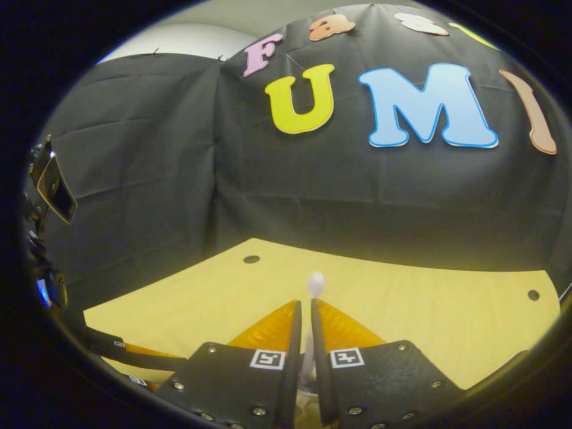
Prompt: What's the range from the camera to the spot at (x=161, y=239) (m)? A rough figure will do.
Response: 0.81 m.

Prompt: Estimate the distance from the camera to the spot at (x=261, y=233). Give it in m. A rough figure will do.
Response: 0.81 m.

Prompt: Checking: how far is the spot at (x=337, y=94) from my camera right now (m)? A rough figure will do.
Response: 0.49 m.

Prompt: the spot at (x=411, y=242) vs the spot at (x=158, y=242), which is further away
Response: The spot at (x=158, y=242).

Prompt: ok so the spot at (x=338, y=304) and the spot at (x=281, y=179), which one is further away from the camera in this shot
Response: The spot at (x=281, y=179).

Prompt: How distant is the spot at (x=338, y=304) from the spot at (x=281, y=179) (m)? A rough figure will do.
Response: 0.55 m.

